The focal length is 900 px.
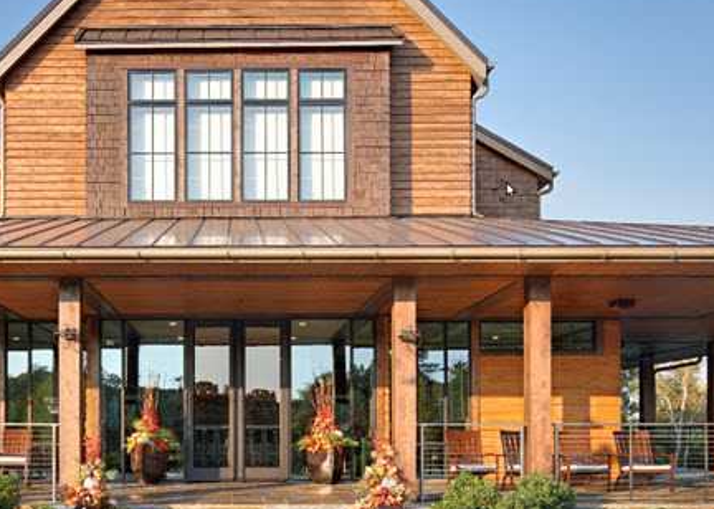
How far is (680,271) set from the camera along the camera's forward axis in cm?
1137

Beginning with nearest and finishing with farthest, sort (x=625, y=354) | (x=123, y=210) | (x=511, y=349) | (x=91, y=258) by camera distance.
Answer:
(x=91, y=258) < (x=123, y=210) < (x=511, y=349) < (x=625, y=354)

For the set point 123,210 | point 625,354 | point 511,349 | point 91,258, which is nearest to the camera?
point 91,258

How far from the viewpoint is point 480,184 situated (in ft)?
55.2

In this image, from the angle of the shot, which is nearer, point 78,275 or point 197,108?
point 78,275

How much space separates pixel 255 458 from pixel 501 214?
6242 mm

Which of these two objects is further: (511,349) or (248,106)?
(511,349)

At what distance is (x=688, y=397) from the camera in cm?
4548

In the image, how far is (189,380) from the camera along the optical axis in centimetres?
1523

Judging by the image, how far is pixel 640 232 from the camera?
12.1 metres

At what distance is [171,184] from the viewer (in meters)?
13.7

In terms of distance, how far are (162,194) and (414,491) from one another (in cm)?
575

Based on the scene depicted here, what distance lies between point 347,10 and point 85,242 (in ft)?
20.6

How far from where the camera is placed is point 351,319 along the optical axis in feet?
51.7

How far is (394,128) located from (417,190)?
3.51 feet

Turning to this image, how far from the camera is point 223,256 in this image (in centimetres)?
1021

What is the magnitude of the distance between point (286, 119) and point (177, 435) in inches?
221

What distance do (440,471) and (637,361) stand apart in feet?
37.7

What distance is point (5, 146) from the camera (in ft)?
45.0

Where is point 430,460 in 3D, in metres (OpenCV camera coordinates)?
(1.25, 3.53, 15.89)

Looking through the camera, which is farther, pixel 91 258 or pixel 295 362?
pixel 295 362

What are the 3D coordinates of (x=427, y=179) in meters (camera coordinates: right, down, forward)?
(1.09, -1.19, 14.25)

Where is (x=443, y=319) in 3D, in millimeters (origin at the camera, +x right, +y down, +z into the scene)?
(1538, 1158, 16412)
